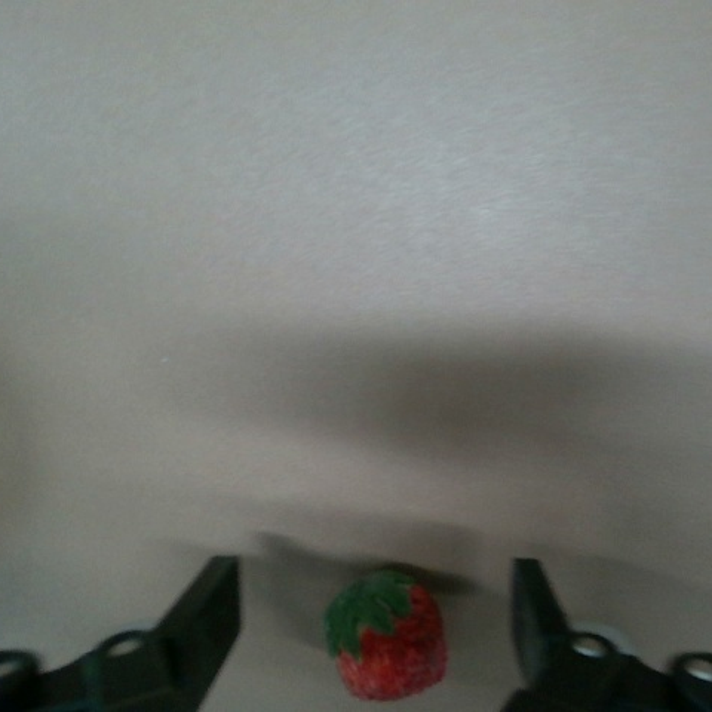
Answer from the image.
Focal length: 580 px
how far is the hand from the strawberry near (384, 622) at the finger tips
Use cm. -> 1.6cm
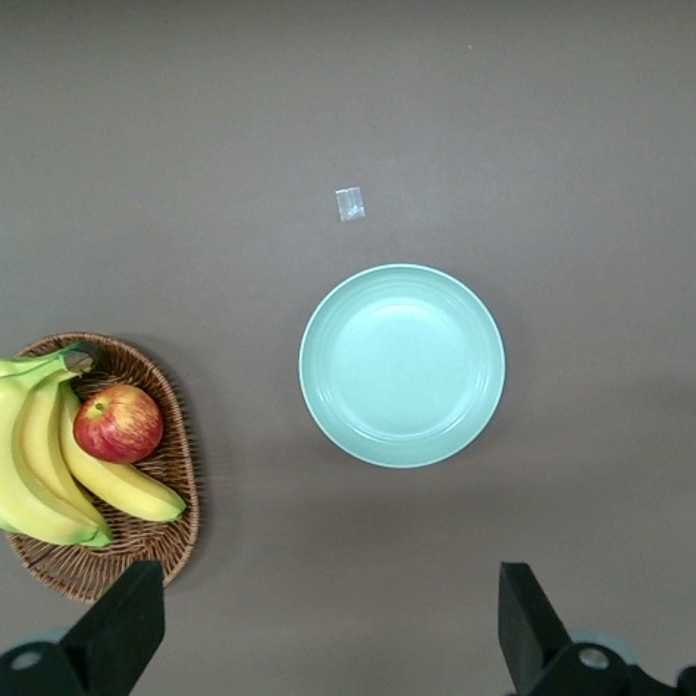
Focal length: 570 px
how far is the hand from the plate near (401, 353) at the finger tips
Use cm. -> 41.0cm
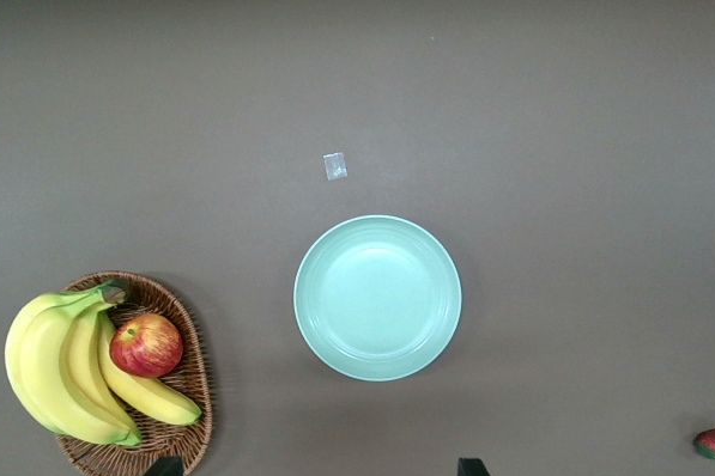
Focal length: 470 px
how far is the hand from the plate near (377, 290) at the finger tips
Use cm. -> 41.0cm
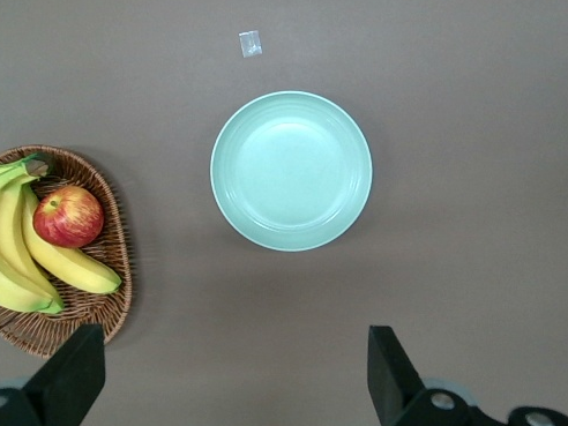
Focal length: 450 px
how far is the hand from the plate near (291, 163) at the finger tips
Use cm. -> 41.0cm
